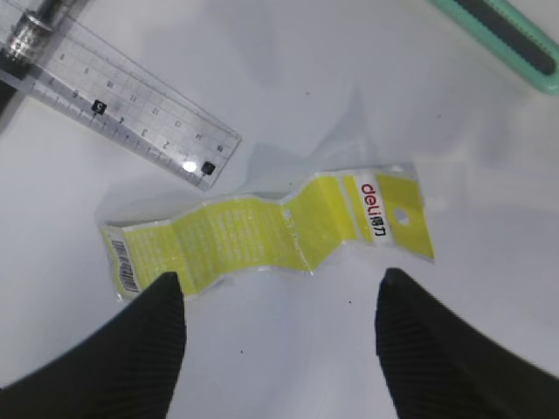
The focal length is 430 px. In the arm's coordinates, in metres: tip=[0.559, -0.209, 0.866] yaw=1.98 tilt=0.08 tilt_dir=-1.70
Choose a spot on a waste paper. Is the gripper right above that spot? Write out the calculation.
Waste paper: pixel (272, 230)
Spot straight below the gripper: (284, 205)
Gap right in the image: about -0.005 m
Gap up in the image: about -0.015 m
Image right, in the arm's axes = (cos(yaw), sin(yaw)) = (cos(1.98), sin(1.98)) = (-0.398, 0.917)
Image up, in the arm's axes = (-sin(yaw), cos(yaw)) = (-0.917, -0.398)
Move = gap right * image right + gap up * image up = -0.005 * (-0.398, 0.917) + (-0.015) * (-0.917, -0.398) = (0.016, 0.001) m
New position = tip + move = (0.559, -0.209) + (0.016, 0.001) = (0.575, -0.208) m
Distance to move = sqrt(0.016^2 + 0.001^2) = 0.016 m
Lined up (within 0.02 m)? 0.016 < 0.02, so yes
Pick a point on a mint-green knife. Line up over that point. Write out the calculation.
Mint-green knife: pixel (511, 44)
Spot straight below the gripper: (284, 205)
Gap right in the image: about 0.085 m
Gap up in the image: about 0.060 m
Image right, in the arm's axes = (cos(yaw), sin(yaw)) = (cos(1.98), sin(1.98)) = (-0.398, 0.917)
Image up, in the arm's axes = (-sin(yaw), cos(yaw)) = (-0.917, -0.398)
Move = gap right * image right + gap up * image up = 0.085 * (-0.398, 0.917) + 0.060 * (-0.917, -0.398) = (-0.089, 0.054) m
New position = tip + move = (0.559, -0.209) + (-0.089, 0.054) = (0.470, -0.155) m
Distance to move = sqrt((-0.089)^2 + 0.054^2) = 0.104 m
Already lined up (within 0.02 m)? 0.104 >= 0.02, so no
